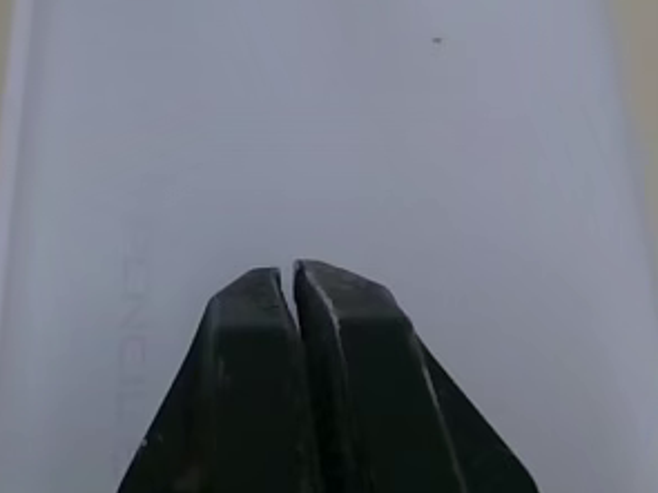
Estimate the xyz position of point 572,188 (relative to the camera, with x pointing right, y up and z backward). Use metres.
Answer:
(0.038, 0.009, -0.145)

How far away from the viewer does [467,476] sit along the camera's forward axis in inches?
2.67

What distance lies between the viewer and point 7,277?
123mm

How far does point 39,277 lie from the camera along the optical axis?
0.399 ft

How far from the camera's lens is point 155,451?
0.069 meters

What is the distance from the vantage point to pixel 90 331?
0.119m

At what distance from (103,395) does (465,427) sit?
6.0 cm

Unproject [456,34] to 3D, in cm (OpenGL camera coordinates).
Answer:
(2.1, 3.6, -15.0)

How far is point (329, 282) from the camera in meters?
0.087

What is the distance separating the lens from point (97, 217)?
0.408ft

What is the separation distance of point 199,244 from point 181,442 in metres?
0.057

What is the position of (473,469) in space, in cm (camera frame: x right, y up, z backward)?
(1.1, -1.7, -6.9)

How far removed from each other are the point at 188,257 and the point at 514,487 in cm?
6.5

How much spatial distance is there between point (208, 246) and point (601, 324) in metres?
0.059

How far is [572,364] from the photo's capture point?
0.432ft

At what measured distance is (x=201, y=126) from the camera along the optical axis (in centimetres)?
13.2

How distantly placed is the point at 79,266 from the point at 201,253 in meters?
0.018

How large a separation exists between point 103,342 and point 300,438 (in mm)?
59
